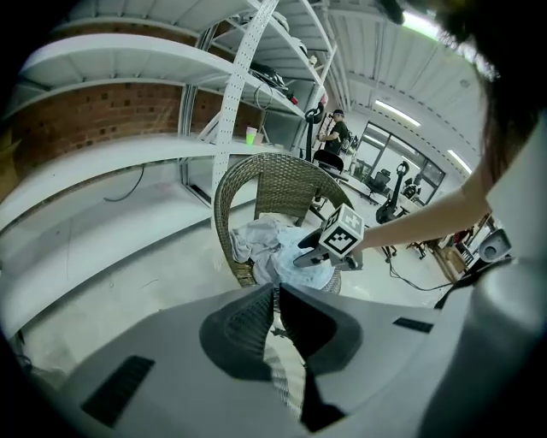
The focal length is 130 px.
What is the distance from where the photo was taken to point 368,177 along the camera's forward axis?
3729 millimetres

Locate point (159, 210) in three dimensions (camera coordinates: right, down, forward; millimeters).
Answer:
(-733, -63, 669)

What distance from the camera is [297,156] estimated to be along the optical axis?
4.772 feet

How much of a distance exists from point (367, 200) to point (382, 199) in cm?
61.5

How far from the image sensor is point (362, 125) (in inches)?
129.55

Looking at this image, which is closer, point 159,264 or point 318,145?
point 159,264

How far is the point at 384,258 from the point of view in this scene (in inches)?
54.50

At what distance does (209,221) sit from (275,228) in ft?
2.398

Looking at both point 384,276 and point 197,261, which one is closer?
point 197,261

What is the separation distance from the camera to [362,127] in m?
3.327

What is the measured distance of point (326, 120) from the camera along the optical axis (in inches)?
110.78

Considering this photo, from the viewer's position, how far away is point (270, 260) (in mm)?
372

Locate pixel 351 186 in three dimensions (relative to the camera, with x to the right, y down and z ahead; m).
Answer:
(2.855, -1.236, 4.211)

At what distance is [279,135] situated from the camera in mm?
1425

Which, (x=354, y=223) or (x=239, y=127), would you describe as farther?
(x=239, y=127)

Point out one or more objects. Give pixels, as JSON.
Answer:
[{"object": "person", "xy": [334, 133]}]

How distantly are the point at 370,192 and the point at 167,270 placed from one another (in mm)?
5207

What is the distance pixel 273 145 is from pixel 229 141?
75.9cm
